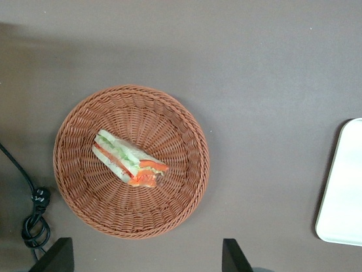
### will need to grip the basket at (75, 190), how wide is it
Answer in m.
0.290 metres.

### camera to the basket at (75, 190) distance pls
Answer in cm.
50.1 centimetres.

